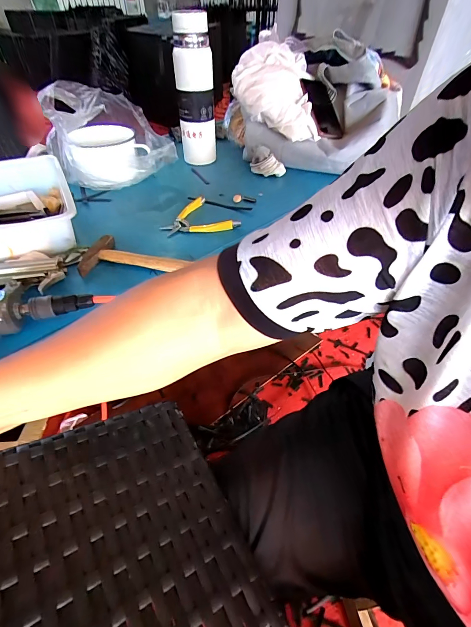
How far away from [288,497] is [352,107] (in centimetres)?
81.8

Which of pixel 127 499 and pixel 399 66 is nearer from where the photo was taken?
pixel 127 499

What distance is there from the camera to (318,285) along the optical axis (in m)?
0.186

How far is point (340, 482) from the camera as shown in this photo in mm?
311

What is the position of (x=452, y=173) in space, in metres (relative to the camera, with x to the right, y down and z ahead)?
(0.103, -0.067, 0.145)

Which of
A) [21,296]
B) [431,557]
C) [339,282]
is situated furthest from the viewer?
[21,296]

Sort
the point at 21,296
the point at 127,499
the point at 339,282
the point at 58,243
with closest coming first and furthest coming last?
the point at 339,282 → the point at 127,499 → the point at 21,296 → the point at 58,243

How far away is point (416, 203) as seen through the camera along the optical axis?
15.6 cm

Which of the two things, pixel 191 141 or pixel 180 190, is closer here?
pixel 180 190

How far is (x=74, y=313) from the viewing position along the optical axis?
39.6 cm

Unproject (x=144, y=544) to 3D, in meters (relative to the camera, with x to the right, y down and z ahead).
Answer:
(-0.072, 0.182, 0.241)

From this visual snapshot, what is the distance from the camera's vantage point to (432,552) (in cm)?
21.3

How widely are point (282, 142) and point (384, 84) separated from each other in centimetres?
26.2

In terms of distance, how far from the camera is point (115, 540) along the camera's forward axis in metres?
0.237

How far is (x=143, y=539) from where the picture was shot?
243 millimetres

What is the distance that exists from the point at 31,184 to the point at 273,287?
2.216 feet

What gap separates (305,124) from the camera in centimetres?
69.2

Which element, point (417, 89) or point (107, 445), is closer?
point (107, 445)

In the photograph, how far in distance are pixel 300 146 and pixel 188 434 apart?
2.253 feet

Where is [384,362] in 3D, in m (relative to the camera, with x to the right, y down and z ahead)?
(0.111, 0.037, 0.228)

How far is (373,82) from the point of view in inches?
26.89

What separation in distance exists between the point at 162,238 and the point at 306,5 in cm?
72.1

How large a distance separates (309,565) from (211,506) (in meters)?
0.110
